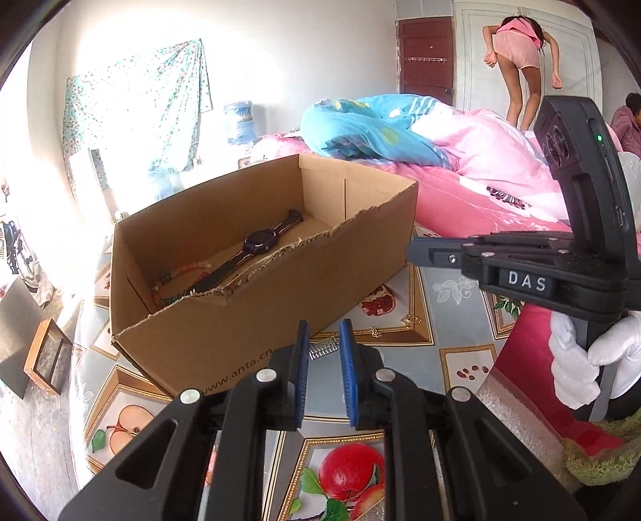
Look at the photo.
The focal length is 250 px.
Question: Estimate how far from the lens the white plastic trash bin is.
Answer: I can't find the white plastic trash bin in this picture.

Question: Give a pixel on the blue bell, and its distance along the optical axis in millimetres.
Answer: I'd need a view that shows the blue bell, and this one doesn't.

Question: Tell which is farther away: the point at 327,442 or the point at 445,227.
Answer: The point at 445,227

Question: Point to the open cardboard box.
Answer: 281,297

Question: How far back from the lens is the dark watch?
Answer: Around 335 millimetres

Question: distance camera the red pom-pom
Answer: I can't answer that: there isn't a red pom-pom in the photo.

